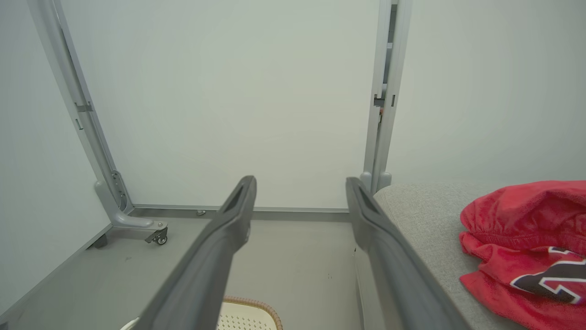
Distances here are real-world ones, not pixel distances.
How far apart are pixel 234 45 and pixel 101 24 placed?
1.334ft

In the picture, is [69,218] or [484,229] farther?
[69,218]

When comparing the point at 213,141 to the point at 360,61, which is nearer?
the point at 360,61

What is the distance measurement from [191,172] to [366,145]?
24.83 inches

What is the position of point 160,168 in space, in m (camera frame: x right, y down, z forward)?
(-0.495, 0.016, 0.829)

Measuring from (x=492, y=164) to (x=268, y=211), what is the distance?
0.791 metres

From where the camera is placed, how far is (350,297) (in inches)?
23.51

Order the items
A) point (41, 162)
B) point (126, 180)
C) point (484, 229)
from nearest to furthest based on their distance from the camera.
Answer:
point (484, 229) < point (41, 162) < point (126, 180)

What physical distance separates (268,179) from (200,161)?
252 millimetres

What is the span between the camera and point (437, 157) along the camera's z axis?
72.7 centimetres

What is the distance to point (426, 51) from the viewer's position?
0.606m

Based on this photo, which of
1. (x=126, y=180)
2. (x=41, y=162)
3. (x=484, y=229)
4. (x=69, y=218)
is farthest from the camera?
(x=126, y=180)

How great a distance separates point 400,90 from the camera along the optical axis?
25.83 inches

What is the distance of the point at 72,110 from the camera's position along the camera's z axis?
2.120 ft

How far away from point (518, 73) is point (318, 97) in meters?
0.563

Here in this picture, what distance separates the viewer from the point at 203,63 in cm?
66.7

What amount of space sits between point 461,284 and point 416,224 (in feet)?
0.386

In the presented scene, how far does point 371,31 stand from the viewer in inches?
23.74

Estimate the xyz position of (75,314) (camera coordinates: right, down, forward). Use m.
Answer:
(-0.596, 0.411, 0.573)

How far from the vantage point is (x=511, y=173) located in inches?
28.55

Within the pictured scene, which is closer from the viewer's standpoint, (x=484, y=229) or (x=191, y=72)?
(x=484, y=229)

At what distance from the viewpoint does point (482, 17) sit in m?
0.559

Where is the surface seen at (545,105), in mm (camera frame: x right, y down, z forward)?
(748, -174, 629)
